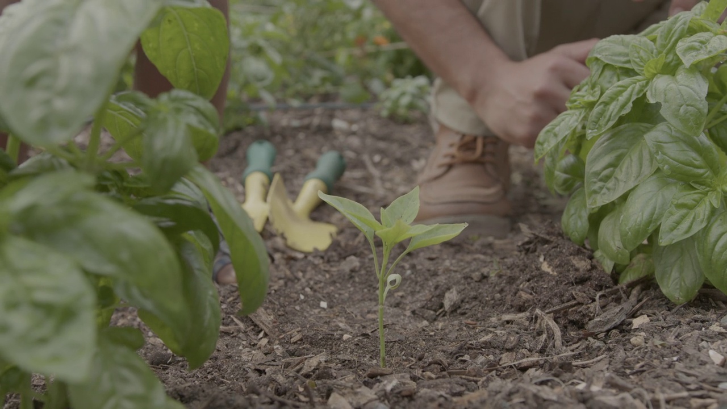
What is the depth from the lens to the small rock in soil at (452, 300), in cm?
121.3
